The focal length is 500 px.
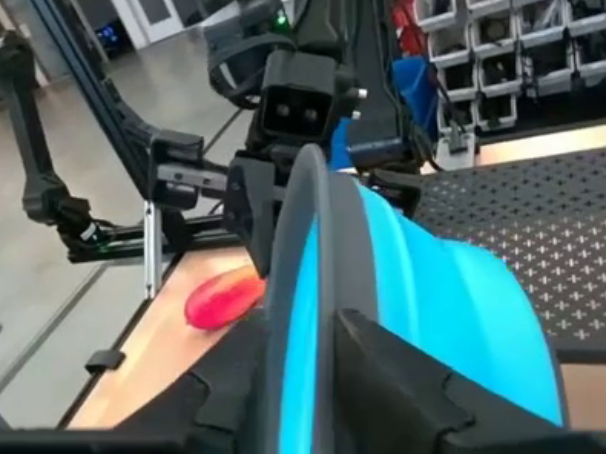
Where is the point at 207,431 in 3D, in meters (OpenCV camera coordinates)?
(-0.011, 0.023, 0.055)

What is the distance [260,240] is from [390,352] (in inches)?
9.51

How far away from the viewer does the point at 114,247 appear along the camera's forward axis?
0.968 metres

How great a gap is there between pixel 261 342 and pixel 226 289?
1.948ft

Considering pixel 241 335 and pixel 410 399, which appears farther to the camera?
pixel 241 335

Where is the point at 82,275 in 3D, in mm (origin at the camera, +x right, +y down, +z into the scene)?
(-1457, 318, 3126)

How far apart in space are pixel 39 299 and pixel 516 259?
10.568 feet

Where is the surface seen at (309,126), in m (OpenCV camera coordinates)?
(0.003, -0.067, 0.338)

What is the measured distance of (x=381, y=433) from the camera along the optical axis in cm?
7.8

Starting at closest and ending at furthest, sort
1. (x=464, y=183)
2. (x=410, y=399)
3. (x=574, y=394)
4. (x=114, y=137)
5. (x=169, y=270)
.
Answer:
(x=410, y=399) → (x=574, y=394) → (x=464, y=183) → (x=114, y=137) → (x=169, y=270)

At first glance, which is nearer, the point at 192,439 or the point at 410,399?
the point at 192,439

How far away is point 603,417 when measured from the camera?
1.371ft

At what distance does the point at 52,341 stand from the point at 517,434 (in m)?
2.996

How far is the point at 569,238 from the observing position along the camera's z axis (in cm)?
38.8

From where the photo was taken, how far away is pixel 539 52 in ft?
9.011

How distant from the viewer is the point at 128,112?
73.0 cm

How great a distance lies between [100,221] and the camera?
3.389 ft

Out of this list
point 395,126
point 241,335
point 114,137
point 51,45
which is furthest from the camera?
point 114,137

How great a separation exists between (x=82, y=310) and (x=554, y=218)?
289.1cm

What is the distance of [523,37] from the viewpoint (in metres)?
2.703

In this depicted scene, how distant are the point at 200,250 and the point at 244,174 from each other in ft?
1.886

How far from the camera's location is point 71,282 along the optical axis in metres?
3.061
